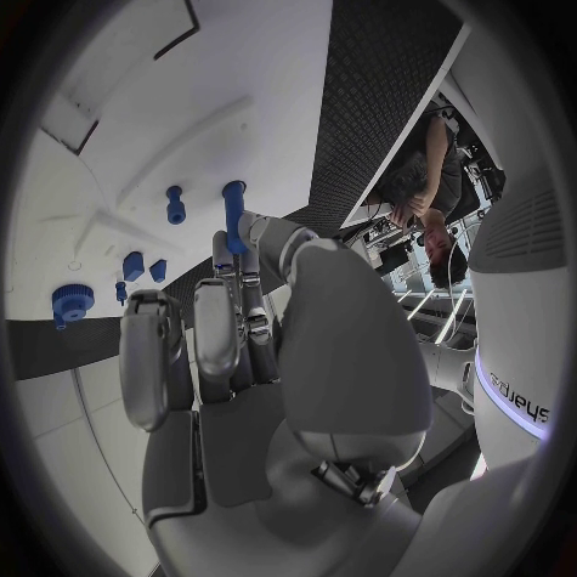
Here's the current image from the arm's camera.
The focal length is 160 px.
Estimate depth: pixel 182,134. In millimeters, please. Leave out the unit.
65
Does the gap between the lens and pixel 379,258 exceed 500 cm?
no
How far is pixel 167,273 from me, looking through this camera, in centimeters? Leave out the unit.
19.3
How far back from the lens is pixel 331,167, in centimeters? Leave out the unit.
17.6
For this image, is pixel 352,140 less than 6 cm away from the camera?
no
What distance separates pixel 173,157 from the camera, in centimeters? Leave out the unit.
7.3
